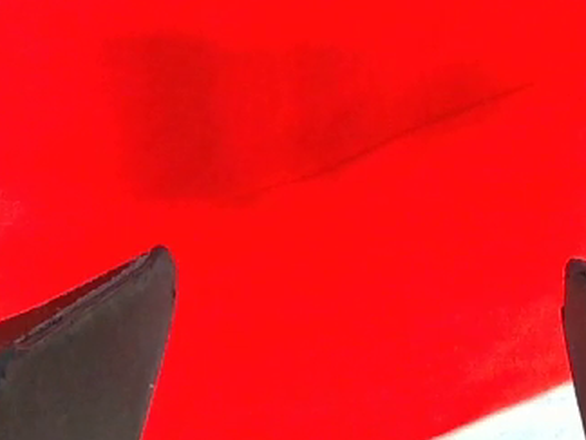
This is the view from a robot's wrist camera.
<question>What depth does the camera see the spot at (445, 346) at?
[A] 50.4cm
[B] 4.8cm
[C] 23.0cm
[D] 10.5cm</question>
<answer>[C]</answer>
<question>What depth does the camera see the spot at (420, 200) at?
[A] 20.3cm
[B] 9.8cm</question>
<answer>[A]</answer>
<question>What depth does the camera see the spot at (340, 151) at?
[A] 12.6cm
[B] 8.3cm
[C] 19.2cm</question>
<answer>[C]</answer>
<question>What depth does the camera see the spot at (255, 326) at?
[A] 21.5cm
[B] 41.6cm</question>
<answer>[A]</answer>
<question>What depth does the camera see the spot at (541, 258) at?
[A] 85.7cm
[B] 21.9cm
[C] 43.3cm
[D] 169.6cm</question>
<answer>[B]</answer>
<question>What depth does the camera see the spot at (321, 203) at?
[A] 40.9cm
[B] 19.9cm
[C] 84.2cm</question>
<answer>[B]</answer>
